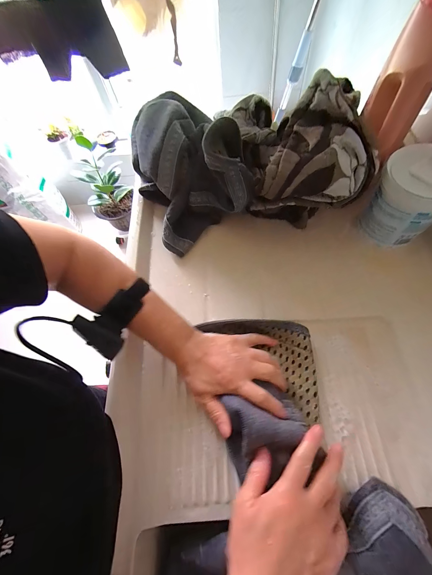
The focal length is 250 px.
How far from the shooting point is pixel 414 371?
1.194 ft

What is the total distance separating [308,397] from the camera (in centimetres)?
34.8

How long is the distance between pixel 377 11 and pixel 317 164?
35.10 inches

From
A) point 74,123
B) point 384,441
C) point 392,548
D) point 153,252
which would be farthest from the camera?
point 74,123

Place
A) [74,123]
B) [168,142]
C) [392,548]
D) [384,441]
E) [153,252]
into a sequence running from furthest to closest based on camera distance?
[74,123], [153,252], [168,142], [384,441], [392,548]

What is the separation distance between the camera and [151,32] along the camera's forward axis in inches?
35.68

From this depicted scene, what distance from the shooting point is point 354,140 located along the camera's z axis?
0.35 meters

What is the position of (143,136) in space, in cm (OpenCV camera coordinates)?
(-12.8, -26.7, 43.4)

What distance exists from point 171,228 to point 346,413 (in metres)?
0.41

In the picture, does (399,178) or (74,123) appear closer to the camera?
(399,178)

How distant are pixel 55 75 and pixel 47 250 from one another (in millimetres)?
1271

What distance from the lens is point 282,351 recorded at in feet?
1.26

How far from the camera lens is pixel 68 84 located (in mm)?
1275

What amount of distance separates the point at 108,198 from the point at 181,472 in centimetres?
141.9

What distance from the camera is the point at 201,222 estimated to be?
0.48m

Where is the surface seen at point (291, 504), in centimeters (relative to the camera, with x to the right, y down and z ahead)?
(7.4, 21.2, 24.0)

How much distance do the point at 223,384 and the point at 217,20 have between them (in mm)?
1551

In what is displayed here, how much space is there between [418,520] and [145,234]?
24.92 inches

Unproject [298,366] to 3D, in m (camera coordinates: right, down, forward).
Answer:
(0.124, 0.119, 0.368)

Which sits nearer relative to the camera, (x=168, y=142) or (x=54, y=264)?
(x=54, y=264)

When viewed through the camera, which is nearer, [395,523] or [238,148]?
[395,523]

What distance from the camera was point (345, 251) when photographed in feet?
1.49

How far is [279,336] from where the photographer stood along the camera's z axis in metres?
0.39
